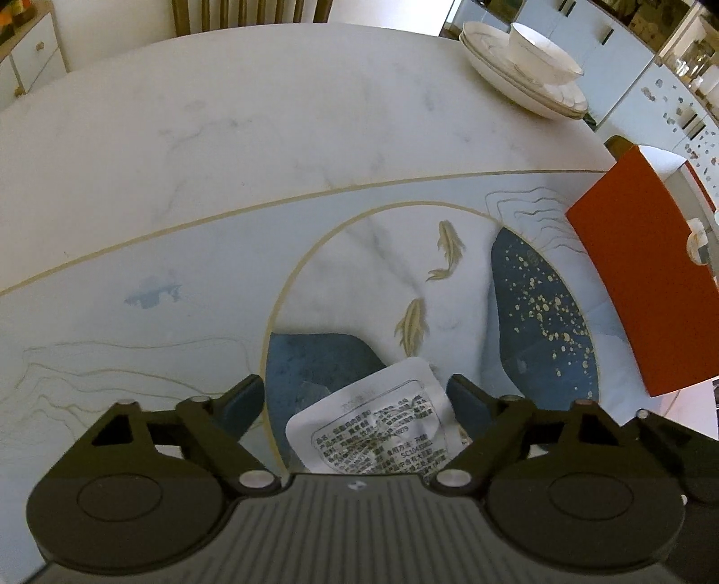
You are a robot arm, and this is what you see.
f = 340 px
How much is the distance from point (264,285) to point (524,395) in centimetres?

approximately 17.6 cm

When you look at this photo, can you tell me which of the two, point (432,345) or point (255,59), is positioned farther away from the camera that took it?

point (255,59)

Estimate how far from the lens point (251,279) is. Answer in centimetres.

approximately 18.5 cm

